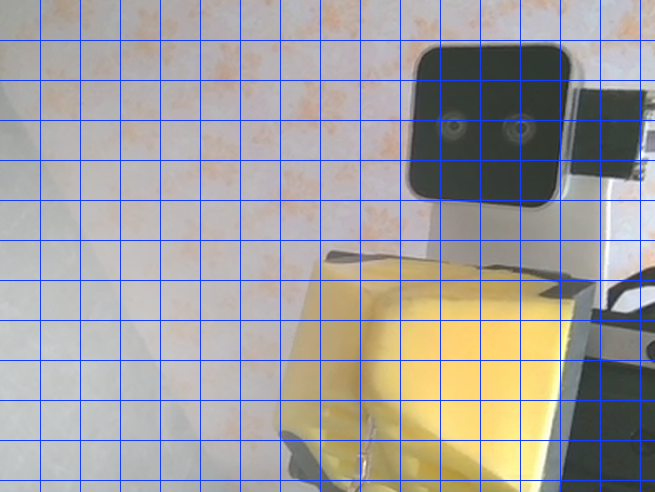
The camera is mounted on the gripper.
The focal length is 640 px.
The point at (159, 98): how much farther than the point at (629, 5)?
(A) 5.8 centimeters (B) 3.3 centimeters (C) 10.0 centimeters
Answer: C
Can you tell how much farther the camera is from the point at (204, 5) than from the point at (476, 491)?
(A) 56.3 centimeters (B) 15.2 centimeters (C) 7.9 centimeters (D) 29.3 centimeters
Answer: A
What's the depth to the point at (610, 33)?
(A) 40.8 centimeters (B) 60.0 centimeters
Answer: B
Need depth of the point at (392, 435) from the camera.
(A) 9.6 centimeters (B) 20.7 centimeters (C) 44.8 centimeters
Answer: A
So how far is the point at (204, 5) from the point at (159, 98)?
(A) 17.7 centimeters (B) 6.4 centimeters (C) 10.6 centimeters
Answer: C
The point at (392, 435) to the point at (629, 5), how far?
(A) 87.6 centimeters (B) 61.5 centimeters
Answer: B
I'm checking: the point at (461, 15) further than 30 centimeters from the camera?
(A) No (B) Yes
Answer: B
